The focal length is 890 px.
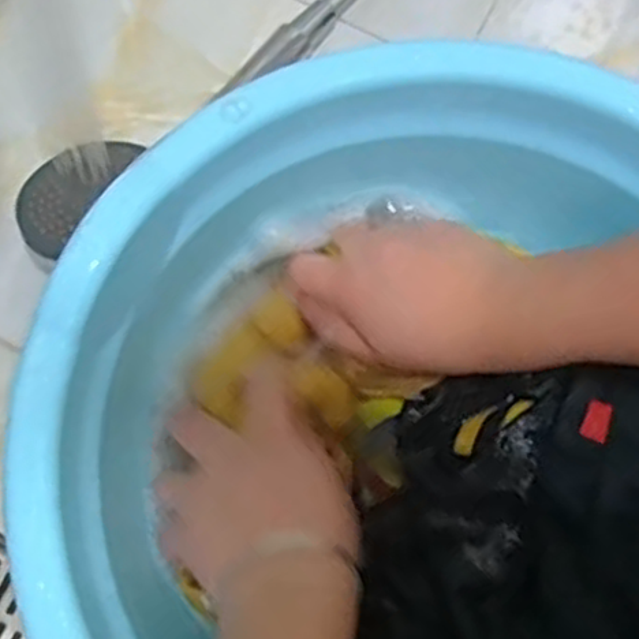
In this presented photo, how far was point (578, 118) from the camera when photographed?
43.6cm

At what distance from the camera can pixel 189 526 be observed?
43.6 cm

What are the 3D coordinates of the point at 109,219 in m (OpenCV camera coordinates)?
(-0.093, -0.044, 0.385)

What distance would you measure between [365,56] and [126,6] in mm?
241

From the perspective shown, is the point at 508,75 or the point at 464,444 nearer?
the point at 508,75

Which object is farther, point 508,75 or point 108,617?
point 508,75

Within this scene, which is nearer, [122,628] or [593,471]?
[122,628]

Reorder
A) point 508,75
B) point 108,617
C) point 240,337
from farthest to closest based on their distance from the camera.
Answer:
point 240,337, point 508,75, point 108,617

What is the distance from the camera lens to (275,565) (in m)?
0.389

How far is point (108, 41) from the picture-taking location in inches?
23.22

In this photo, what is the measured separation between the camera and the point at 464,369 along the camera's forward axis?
1.516 ft

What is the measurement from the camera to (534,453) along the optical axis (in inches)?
19.18

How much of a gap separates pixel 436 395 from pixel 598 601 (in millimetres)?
148

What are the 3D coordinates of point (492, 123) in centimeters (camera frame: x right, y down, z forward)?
(8.7, -9.9, 45.0)

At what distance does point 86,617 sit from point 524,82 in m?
0.314

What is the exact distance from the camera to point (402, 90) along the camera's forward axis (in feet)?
1.424

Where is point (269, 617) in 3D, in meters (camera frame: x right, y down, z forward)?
(-0.021, 0.124, 0.373)

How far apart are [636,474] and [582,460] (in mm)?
27

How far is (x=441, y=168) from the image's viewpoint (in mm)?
489

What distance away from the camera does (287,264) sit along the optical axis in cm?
50.3

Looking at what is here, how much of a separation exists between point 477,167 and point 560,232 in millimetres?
66

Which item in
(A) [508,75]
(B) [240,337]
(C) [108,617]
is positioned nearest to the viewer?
(C) [108,617]

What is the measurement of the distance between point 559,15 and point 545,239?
0.659 feet
